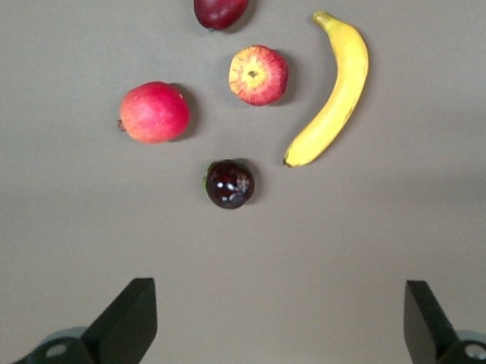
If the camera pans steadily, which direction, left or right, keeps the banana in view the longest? right
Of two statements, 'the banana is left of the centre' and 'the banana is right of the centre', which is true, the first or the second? the second
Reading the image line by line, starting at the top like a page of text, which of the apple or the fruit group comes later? the fruit group
